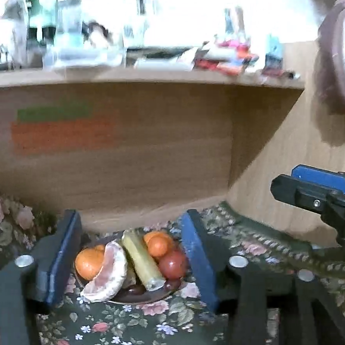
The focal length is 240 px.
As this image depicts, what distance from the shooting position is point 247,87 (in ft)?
1.739

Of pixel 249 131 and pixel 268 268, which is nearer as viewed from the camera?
pixel 268 268

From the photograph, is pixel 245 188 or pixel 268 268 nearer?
pixel 268 268

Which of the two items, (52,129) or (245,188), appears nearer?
(52,129)

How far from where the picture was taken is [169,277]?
14.48 inches

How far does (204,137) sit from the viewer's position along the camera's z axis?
0.575 meters

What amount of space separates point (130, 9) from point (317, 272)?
2.019 ft

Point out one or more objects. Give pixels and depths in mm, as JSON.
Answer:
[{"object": "red tomato-like fruit", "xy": [173, 264], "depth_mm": 369}, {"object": "dark plate", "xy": [132, 298], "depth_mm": 336}, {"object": "long yellow-green stalk", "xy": [142, 263], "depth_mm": 363}, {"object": "shelf", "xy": [70, 79], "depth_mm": 214}, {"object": "mandarin", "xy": [158, 243], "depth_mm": 377}, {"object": "peeled pomelo wedge", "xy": [107, 273], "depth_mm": 330}]

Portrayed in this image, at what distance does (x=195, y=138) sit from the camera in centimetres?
56.4

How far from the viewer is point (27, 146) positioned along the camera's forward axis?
1.296 ft

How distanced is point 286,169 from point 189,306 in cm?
32.5

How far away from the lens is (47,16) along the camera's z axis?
0.901 ft

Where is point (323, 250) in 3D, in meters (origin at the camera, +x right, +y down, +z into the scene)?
(0.305, 0.156, 0.388)

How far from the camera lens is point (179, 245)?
0.501 metres

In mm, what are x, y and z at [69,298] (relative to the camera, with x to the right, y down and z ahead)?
(-155, 206, 319)

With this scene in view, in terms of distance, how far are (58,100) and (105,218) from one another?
0.275 meters

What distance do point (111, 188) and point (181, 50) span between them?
32.9 centimetres

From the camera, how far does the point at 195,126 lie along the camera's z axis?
554 millimetres
